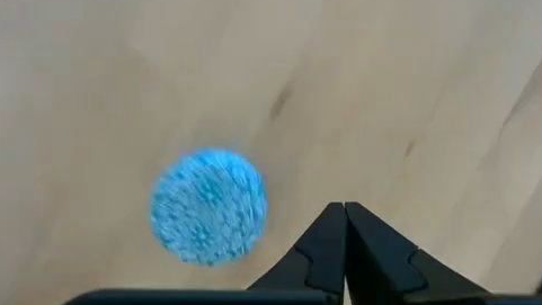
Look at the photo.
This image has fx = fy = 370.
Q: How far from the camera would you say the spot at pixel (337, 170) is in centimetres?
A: approximately 22.9 centimeters
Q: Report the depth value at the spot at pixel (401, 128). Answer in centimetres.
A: approximately 22.4 centimeters
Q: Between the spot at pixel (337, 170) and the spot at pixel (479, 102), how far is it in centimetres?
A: approximately 10.2 centimeters
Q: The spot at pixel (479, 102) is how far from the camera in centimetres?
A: approximately 22.2 centimeters
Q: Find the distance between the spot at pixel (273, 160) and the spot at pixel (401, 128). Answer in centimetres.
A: approximately 8.4 centimeters
